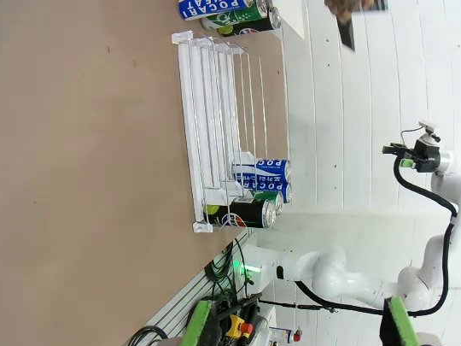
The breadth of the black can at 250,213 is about 5 centimeters.
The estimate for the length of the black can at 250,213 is 13 centimeters.
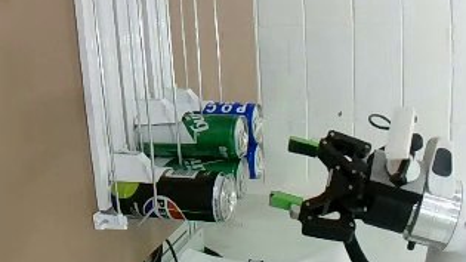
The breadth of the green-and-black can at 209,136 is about 5 centimeters.
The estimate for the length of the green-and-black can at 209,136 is 13 centimeters.
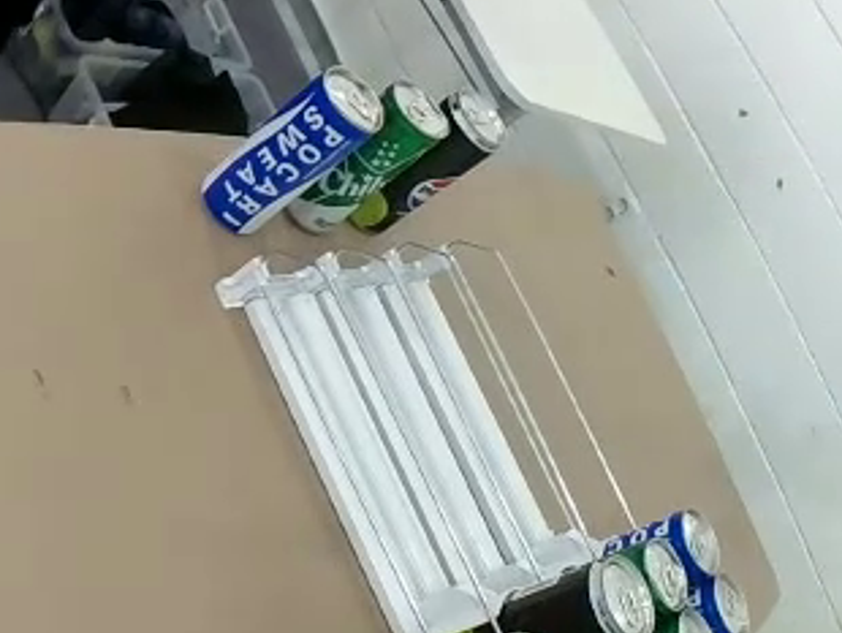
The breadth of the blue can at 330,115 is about 5 centimeters.
